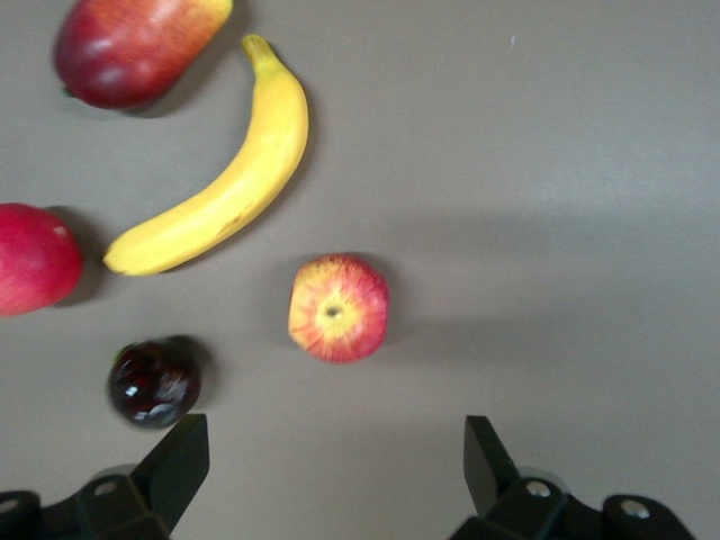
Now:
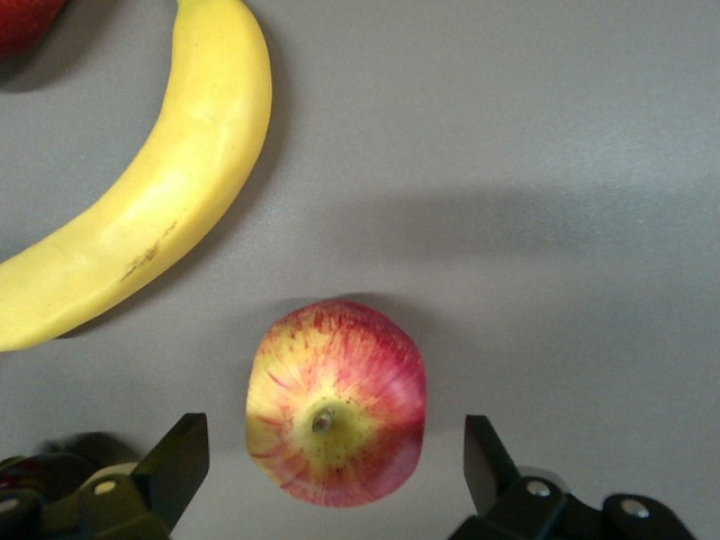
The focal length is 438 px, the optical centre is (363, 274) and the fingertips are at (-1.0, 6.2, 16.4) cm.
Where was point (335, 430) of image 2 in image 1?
[338, 317]
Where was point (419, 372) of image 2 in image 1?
[385, 290]
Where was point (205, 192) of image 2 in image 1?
[269, 186]
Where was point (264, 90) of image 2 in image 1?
[305, 128]
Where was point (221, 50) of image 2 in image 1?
[282, 105]
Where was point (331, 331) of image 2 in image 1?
[339, 263]
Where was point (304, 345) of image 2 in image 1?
[324, 270]
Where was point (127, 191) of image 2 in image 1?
[225, 183]
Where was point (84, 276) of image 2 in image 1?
[197, 230]
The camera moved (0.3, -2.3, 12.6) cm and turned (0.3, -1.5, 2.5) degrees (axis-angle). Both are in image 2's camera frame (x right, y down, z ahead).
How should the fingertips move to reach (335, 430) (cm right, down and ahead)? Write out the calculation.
Match in image 1: (338, 317)
Lens distortion: small
Corrected for the turn = (338, 317) rotated by (-0.3, 1.5, -2.5) degrees = (351, 320)
Parallax in y = 320 - 430 = -110 px
Pixels from centre = 320 - 274 = 46 px
Depth = (focal length * move down - pixels from centre * move ahead) / parallax = (438 * (-2.3) - 46 * 12.6) / (-110) = (-1007.4 - 579.6) / (-110) = -1587 / (-110) = 14.4 cm
Right of the camera = (x - centre x) * depth / focal length = (335 - 363) * 14.4 / 438 = -0.9 cm
Down from the camera = (y - centre y) * depth / focal length = (430 - 274) * 14.4 / 438 = 5.1 cm
Offset = (right, down, depth) - fingertips = (-0.9, 5.1, 14.4) - (-1.0, 6.2, 16.4) = (0.1, -1.1, -2.0) cm
Would the fingertips close on that exact spot? maybe
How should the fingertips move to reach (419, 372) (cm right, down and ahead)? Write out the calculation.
Match in image 1: (385, 290)
Lens distortion: small
Corrected for the turn = (385, 290) rotated by (-0.3, 1.5, -2.5) degrees = (397, 291)
Parallax in y = 291 - 372 = -81 px
Pixels from centre = 291 - 274 = 17 px
Depth = (focal length * move down - pixels from centre * move ahead) / parallax = (438 * (-2.3) - 17 * 12.6) / (-81) = (-1007.4 - 214.2) / (-81) = -1221.6 / (-81) = 15.1 cm
Right of the camera = (x - centre x) * depth / focal length = (419 - 363) * 15.1 / 438 = 1.9 cm
Down from the camera = (y - centre y) * depth / focal length = (372 - 274) * 15.1 / 438 = 3.4 cm
Offset = (right, down, depth) - fingertips = (1.9, 3.4, 15.1) - (-1.0, 6.2, 16.4) = (2.9, -2.8, -1.3) cm
Would the fingertips close on that exact spot? no
